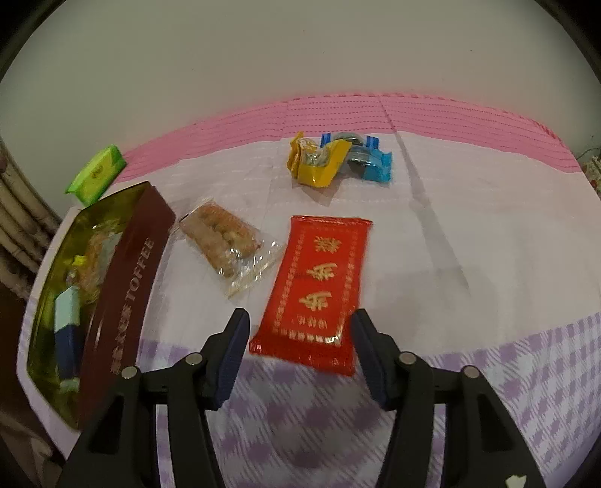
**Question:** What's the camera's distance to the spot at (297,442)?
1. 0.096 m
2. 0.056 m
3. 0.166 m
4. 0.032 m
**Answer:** 1

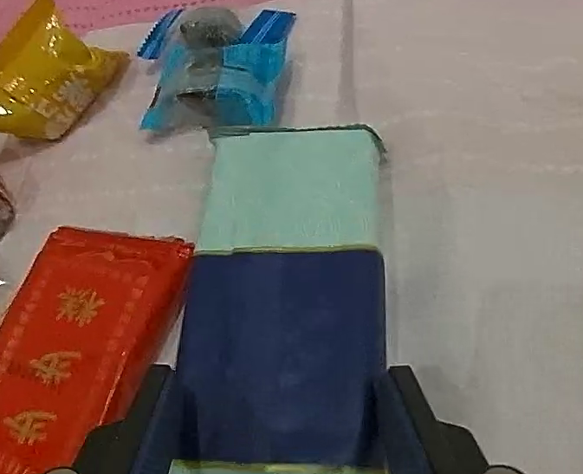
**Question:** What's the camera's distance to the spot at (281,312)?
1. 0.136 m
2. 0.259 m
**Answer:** 1

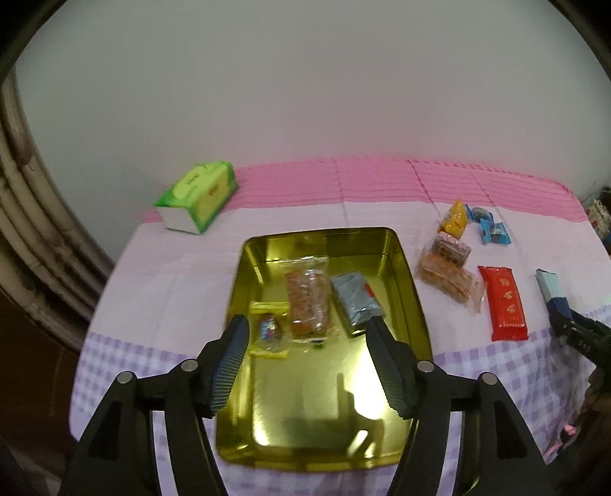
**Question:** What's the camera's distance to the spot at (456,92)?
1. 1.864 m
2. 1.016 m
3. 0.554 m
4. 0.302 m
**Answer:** 4

